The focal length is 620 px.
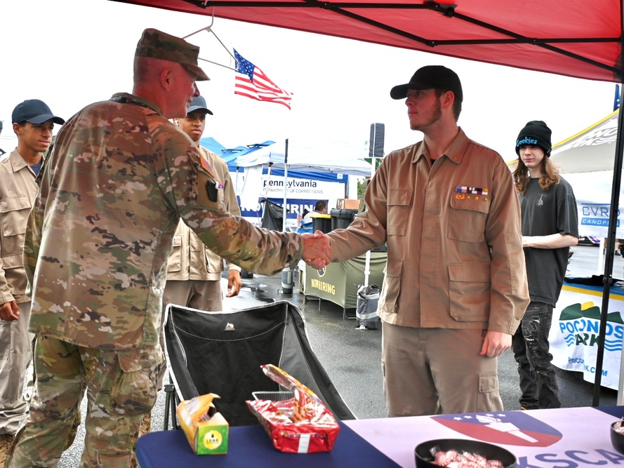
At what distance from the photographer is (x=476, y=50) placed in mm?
4000

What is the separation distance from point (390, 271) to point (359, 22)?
154 centimetres

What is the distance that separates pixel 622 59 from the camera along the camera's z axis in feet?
12.2

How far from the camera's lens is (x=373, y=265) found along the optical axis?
28.1ft

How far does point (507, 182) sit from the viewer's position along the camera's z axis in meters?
2.79

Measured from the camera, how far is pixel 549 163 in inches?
176

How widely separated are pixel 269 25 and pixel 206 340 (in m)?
1.92

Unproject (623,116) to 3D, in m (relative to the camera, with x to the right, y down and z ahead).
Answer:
(1.92, -0.72, 3.87)

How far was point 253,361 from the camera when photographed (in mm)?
3010

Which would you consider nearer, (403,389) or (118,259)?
(118,259)

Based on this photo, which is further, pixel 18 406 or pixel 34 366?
pixel 18 406

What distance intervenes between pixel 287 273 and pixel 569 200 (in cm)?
684

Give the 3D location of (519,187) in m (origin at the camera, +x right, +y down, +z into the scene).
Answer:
(1.54, -0.34, 4.63)

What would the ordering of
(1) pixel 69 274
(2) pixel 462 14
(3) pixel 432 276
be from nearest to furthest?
1. (1) pixel 69 274
2. (3) pixel 432 276
3. (2) pixel 462 14

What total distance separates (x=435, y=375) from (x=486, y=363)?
226 mm

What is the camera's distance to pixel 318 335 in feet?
25.2

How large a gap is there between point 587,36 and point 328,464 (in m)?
3.08

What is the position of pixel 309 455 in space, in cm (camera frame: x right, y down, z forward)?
(-1, 57, 160)

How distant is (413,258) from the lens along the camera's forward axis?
2.85 m

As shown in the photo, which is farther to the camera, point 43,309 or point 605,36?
point 605,36

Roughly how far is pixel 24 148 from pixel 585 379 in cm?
505

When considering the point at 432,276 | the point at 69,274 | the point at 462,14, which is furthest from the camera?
the point at 462,14

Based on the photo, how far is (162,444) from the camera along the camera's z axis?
1627mm
